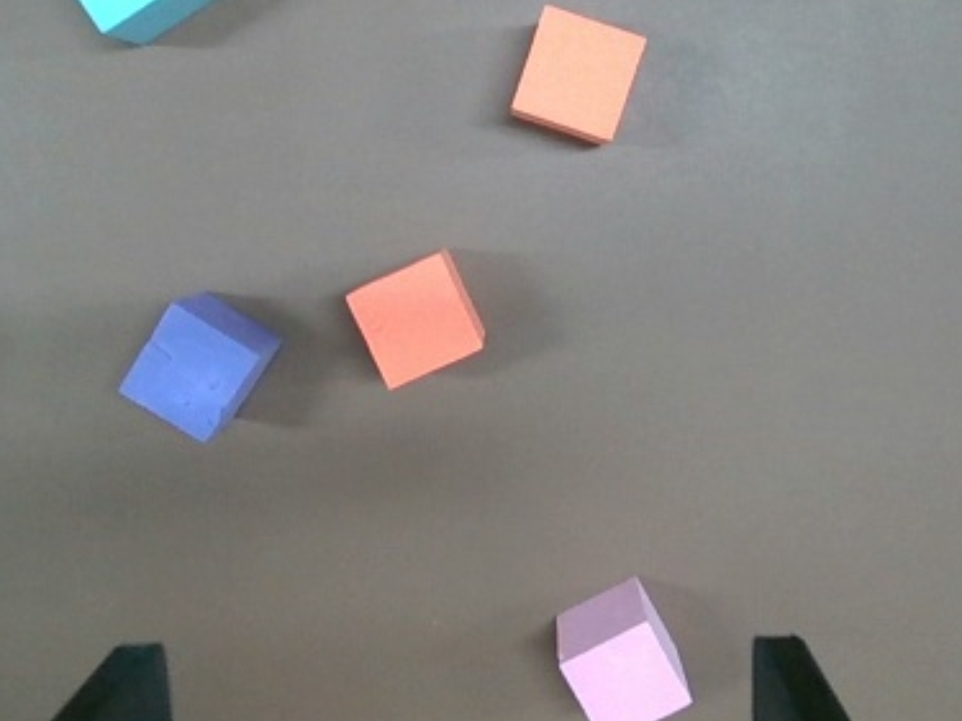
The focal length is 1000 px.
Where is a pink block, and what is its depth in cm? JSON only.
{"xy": [624, 660], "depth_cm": 58.3}
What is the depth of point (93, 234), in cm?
61.4
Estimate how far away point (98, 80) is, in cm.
60.2
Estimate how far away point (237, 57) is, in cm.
60.1
